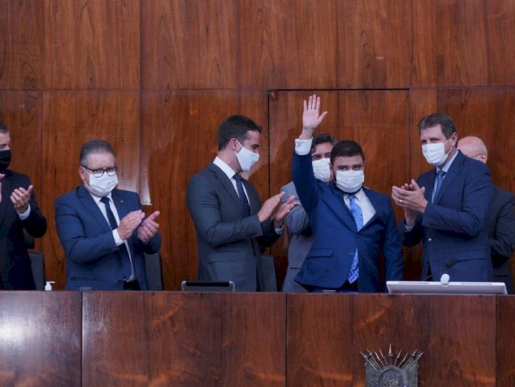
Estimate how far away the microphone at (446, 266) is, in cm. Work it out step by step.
Edges: (424, 279), (457, 260)
True span across the view ≈ 14.9 cm
Apparent span = √((457 − 424)² + (279 − 260)²) = 38 px
Focal length ≈ 2000 px
Depth = focal length × true span / apparent span = 2000 × 14.9 / 38 = 784.2 cm
